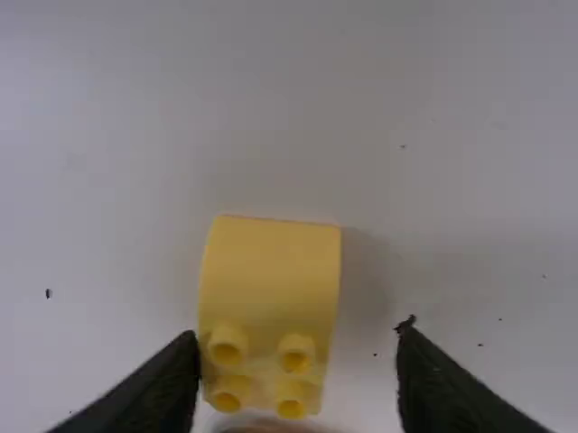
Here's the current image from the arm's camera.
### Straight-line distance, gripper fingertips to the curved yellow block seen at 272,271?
28 mm

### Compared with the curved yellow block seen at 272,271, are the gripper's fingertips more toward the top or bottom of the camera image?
bottom

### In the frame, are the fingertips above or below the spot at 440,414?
above

